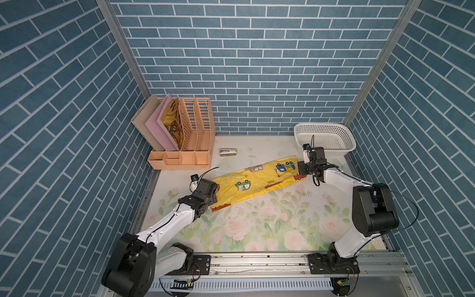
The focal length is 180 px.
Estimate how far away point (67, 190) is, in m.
0.572
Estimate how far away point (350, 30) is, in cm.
79.3
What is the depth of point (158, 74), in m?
0.939
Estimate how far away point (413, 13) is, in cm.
72.4
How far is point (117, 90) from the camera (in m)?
0.796
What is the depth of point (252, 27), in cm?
78.1
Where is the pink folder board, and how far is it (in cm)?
(152, 124), 90.5 cm
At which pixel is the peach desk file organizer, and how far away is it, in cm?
(198, 117), 110.4 cm
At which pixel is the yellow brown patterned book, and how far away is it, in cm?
(173, 118), 101.8 cm
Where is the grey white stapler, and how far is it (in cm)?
(223, 152), 111.2 cm
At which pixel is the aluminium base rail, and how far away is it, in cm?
(360, 264), 76.5 cm
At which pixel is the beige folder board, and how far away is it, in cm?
(140, 118), 90.2 cm
